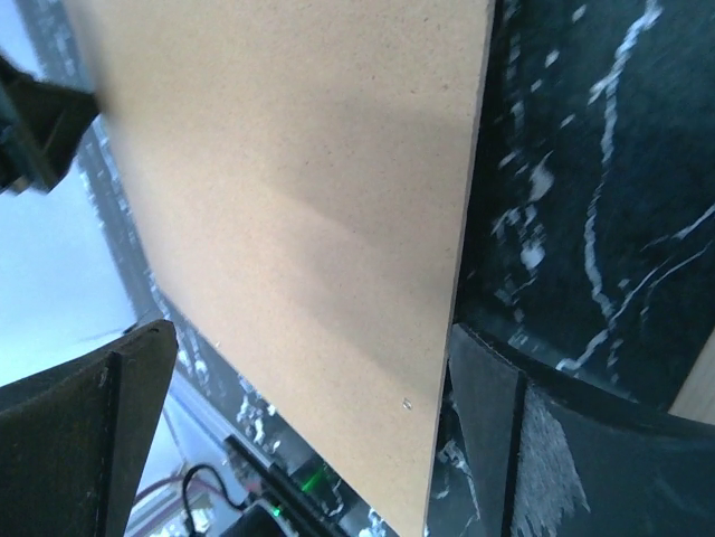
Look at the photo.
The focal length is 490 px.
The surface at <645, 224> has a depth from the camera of 116mm.
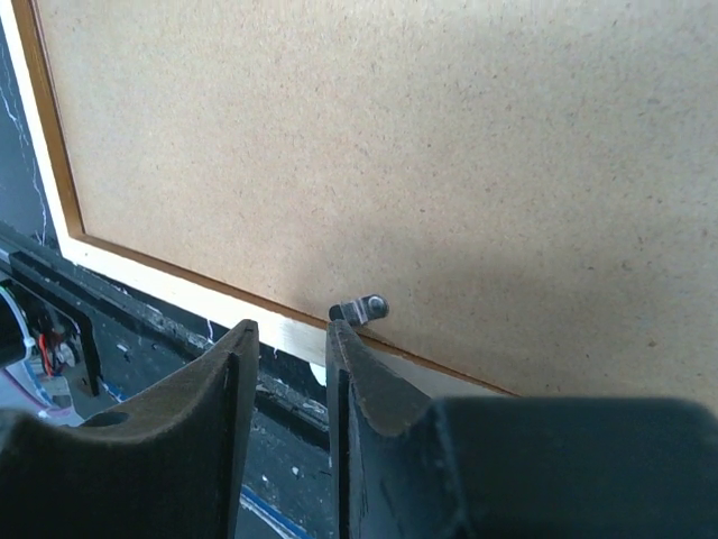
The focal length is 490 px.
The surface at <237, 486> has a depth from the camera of 107mm.
